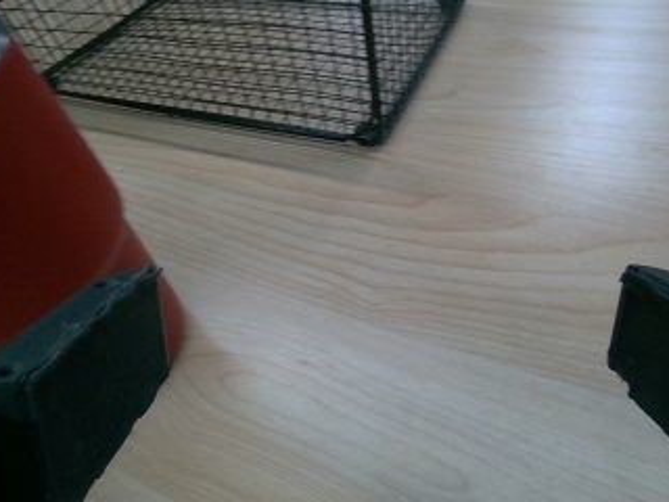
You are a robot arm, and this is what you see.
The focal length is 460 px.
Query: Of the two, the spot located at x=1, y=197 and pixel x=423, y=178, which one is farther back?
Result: pixel x=423, y=178
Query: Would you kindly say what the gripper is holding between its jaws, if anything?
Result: Nothing; the jaws are open.
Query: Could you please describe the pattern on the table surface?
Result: The surface has a light, wavy wood-grain pattern.
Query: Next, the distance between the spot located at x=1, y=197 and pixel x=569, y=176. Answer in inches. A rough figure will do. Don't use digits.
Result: nine inches
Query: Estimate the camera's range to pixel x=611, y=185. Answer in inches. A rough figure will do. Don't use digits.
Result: nine inches
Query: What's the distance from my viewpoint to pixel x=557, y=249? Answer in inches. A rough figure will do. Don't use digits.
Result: eight inches
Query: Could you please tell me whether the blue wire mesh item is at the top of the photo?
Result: It's at the top, but it's black.
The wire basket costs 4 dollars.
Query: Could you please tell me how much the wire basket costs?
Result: The wire basket costs 4 dollars.
